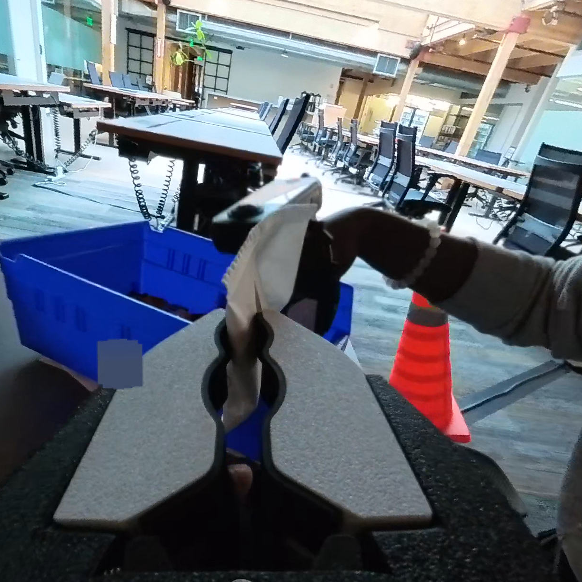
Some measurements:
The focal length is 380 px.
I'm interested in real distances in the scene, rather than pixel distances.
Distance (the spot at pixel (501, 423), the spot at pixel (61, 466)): 1890mm
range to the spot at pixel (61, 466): 64mm
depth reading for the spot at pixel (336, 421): 81mm
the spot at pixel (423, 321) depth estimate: 1256mm
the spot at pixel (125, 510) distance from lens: 58mm
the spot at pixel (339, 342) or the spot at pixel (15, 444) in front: the spot at pixel (15, 444)
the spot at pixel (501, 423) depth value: 1646mm
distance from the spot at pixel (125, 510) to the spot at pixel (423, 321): 1274mm
